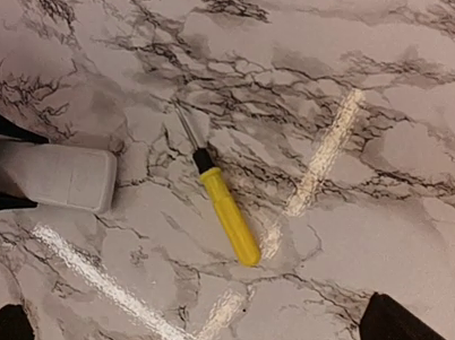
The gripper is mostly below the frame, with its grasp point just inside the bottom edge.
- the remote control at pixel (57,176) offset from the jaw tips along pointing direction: 21 centimeters.
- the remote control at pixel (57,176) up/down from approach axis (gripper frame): Down by 9 centimeters.
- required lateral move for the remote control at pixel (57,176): Left.
